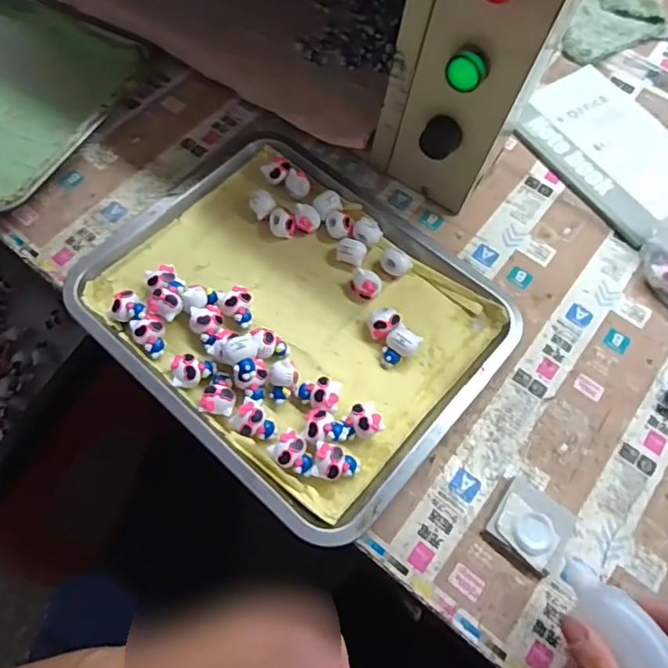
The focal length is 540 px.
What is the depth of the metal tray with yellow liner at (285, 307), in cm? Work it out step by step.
Endpoints: (134, 216), (406, 483)
Real size ≈ 31.5 cm
Size in pixels = √((406 − 134)² + (483 − 216)²) = 381 px
Distance = focal length × real size / size in pixels = 540 × 31.5 / 381 = 44.6 cm
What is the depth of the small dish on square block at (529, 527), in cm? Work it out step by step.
Endpoints: (490, 516), (562, 563)
Real size ≈ 6.2 cm
Size in pixels = √((562 − 490)² + (563 − 516)²) = 86 px
Distance = focal length × real size / size in pixels = 540 × 6.2 / 86 = 38.9 cm
